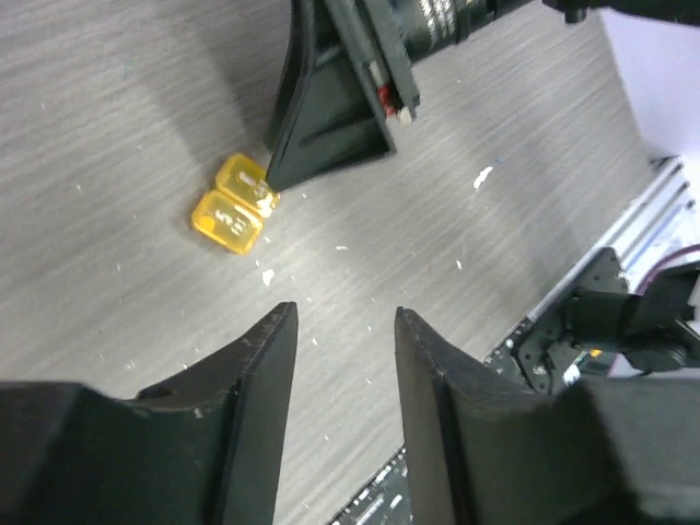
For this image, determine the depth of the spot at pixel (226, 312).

about 30.0 cm

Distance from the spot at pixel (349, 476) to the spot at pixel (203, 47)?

about 34.1 cm

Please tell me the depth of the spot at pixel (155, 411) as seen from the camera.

about 4.4 cm

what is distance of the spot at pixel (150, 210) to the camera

about 27.7 cm

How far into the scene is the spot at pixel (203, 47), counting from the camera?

about 29.2 cm

